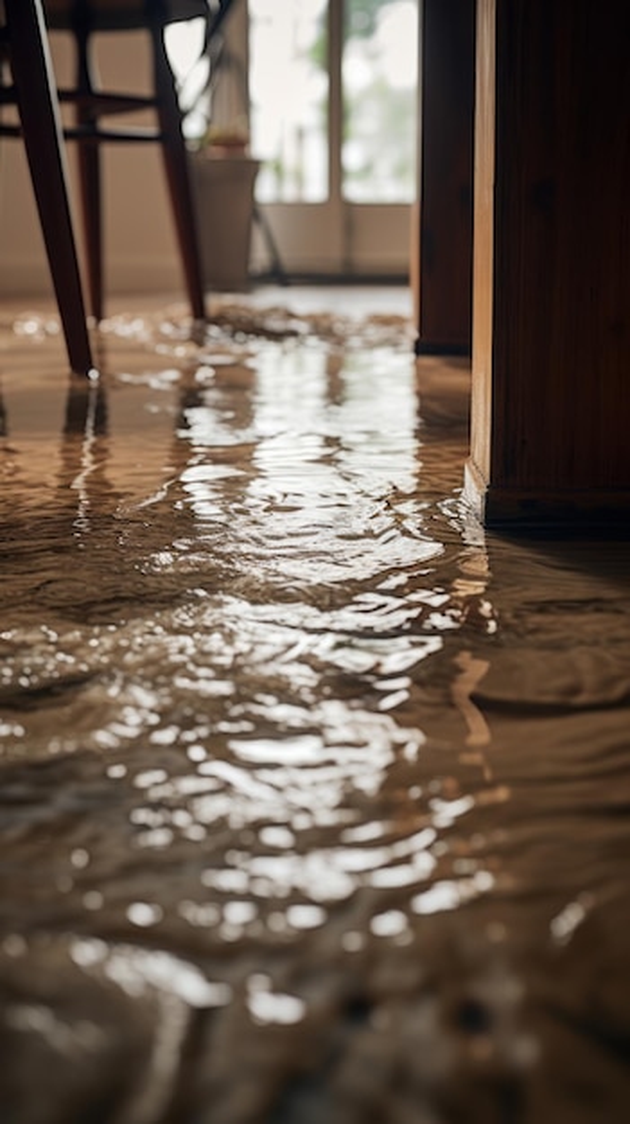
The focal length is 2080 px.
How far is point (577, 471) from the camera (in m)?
2.076
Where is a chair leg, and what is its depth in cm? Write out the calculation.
Pixel: (176, 173)
Edge pixels: (158, 22), (198, 316)
Size in pixels = sqrt((198 - 158)^2 + (316 - 22)^2) = 297 px
True size ≈ 44.9 cm
Depth = focal length * true size / size in pixels = 2080 * 44.9 / 297 = 314.5 cm
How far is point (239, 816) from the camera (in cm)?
172.7
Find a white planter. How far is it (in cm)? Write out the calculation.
Pixel: (225, 216)
Edge pixels: (221, 155), (228, 291)
Size in pixels = sqrt((228 - 221)^2 + (291 - 155)^2) = 136 px
True size ≈ 29.8 cm
Depth = focal length * true size / size in pixels = 2080 * 29.8 / 136 = 455.8 cm
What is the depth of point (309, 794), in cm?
174.1
